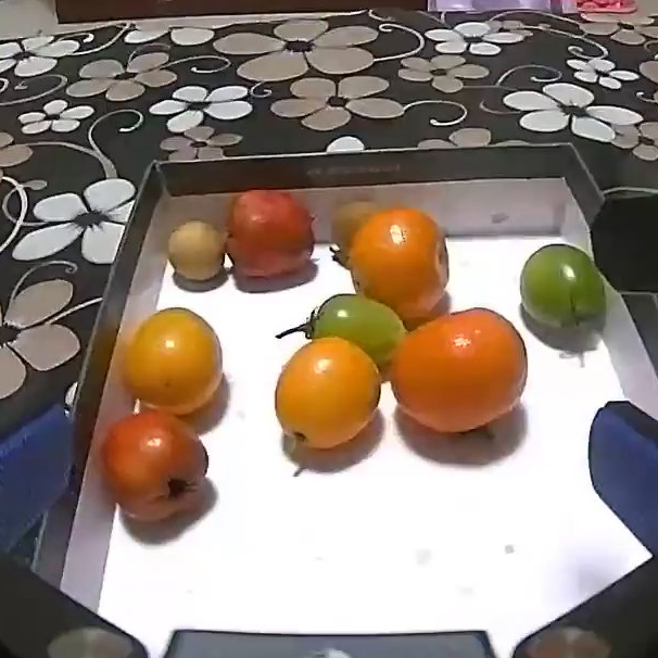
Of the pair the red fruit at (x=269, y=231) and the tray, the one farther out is the red fruit.
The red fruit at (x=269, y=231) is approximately 32 millimeters in width.
